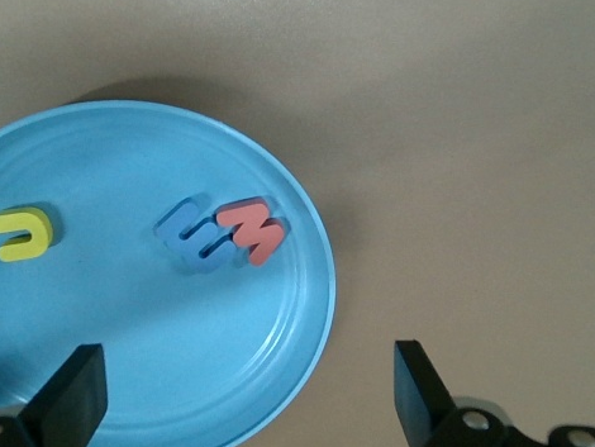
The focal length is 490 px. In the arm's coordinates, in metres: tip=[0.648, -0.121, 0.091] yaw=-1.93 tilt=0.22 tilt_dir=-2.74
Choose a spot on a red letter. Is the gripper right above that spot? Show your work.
Red letter: pixel (253, 229)
Where the gripper would land: (234, 245)
Error right in the image ≈ 0.010 m
Error up in the image ≈ 0.008 m
Image right, in the arm's axes = (cos(yaw), sin(yaw)) = (cos(-1.93), sin(-1.93)) = (-0.352, -0.936)
Image up, in the arm's axes = (-sin(yaw), cos(yaw)) = (0.936, -0.352)
Move = error right × image right + error up × image up = 0.010 × (-0.352, -0.936) + 0.008 × (0.936, -0.352) = (0.004, -0.012) m
New position = tip + move = (0.648, -0.121) + (0.004, -0.012) = (0.652, -0.133) m
Length of the move = √(0.004² + (-0.012)²) = 0.013 m
Lined up (within 0.02 m)? 0.013 < 0.02, so yes
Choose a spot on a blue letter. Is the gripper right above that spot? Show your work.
Blue letter: pixel (193, 232)
Where the gripper would land: (234, 245)
Error right in the image ≈ -0.020 m
Error up in the image ≈ 0.007 m
Image right, in the arm's axes = (cos(yaw), sin(yaw)) = (cos(-1.93), sin(-1.93)) = (-0.352, -0.936)
Image up, in the arm's axes = (-sin(yaw), cos(yaw)) = (0.936, -0.352)
Move = error right × image right + error up × image up = -0.020 × (-0.352, -0.936) + 0.007 × (0.936, -0.352) = (0.014, 0.016) m
New position = tip + move = (0.648, -0.121) + (0.014, 0.016) = (0.662, -0.105) m
Length of the move = √(0.014² + 0.016²) = 0.021 m
Lined up (within 0.02 m)? 0.021 ≥ 0.02, so no
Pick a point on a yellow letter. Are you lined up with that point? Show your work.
Yellow letter: pixel (23, 232)
Where the gripper would land: (234, 245)
Error right in the image ≈ -0.099 m
Error up in the image ≈ 0.012 m
Image right, in the arm's axes = (cos(yaw), sin(yaw)) = (cos(-1.93), sin(-1.93)) = (-0.352, -0.936)
Image up, in the arm's axes = (-sin(yaw), cos(yaw)) = (0.936, -0.352)
Move = error right × image right + error up × image up = -0.099 × (-0.352, -0.936) + 0.012 × (0.936, -0.352) = (0.046, 0.088) m
New position = tip + move = (0.648, -0.121) + (0.046, 0.088) = (0.694, -0.033) m
Length of the move = √(0.046² + 0.088²) = 0.099 m
Lined up (within 0.02 m)? 0.099 ≥ 0.02, so no
